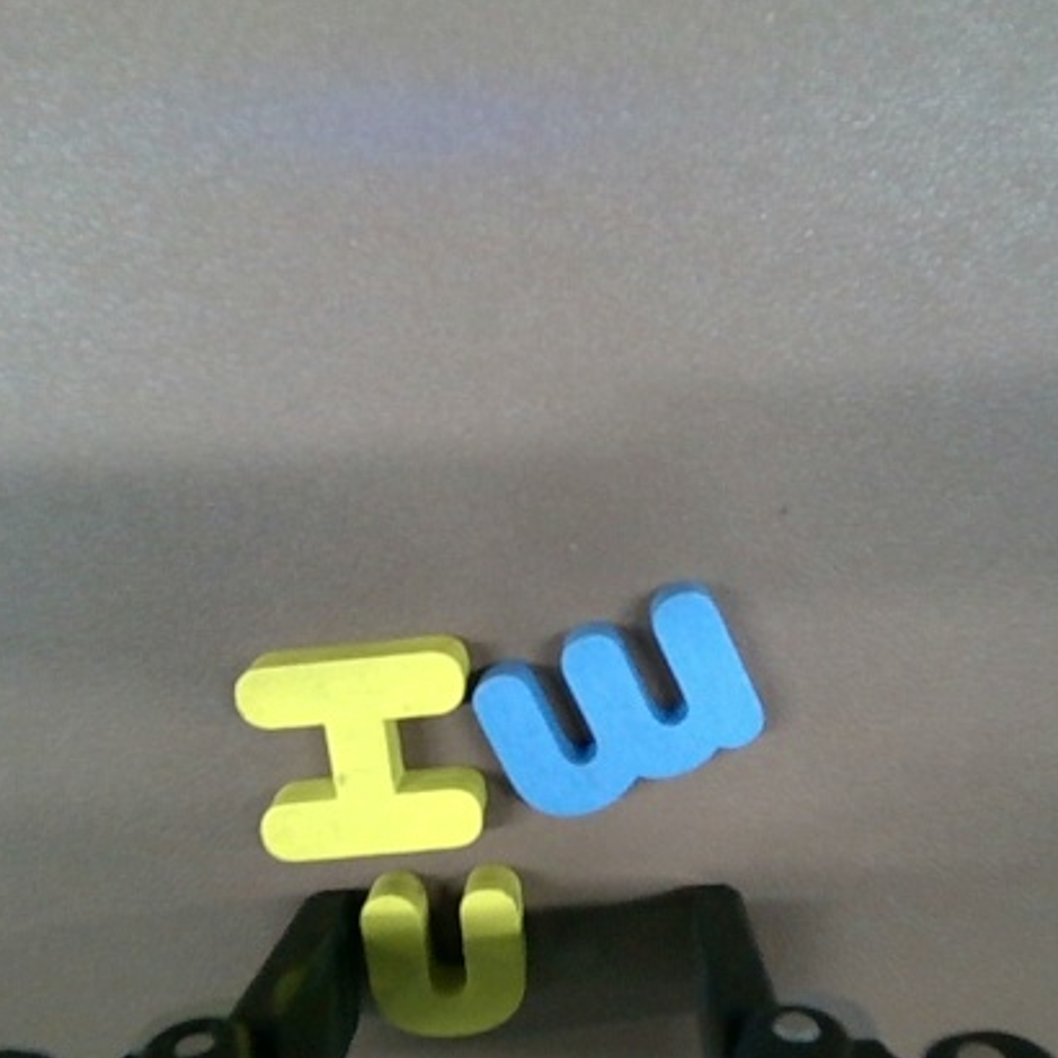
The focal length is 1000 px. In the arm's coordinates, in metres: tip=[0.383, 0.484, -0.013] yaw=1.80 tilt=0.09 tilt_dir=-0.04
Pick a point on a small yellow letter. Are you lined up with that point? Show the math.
Small yellow letter: at (447, 1007)
Going straight down, the gripper lands at: (525, 932)
Offset right in the image ≈ -0.011 m
Offset up in the image ≈ -0.003 m
Image right, in the arm's axes = (cos(yaw), sin(yaw)) = (cos(1.80), sin(1.80)) = (-0.227, 0.974)
Image up, in the arm's axes = (-sin(yaw), cos(yaw)) = (-0.974, -0.227)
Move = offset right × image right + offset up × image up = -0.011 × (-0.227, 0.974) + (-0.003) × (-0.974, -0.227) = (0.005, -0.010) m
New position = tip + move = (0.383, 0.484) + (0.005, -0.010) = (0.388, 0.474) m
Length of the move = √(0.005² + (-0.010)²) = 0.011 m
Lined up (within 0.02 m)? 0.011 < 0.02, so yes
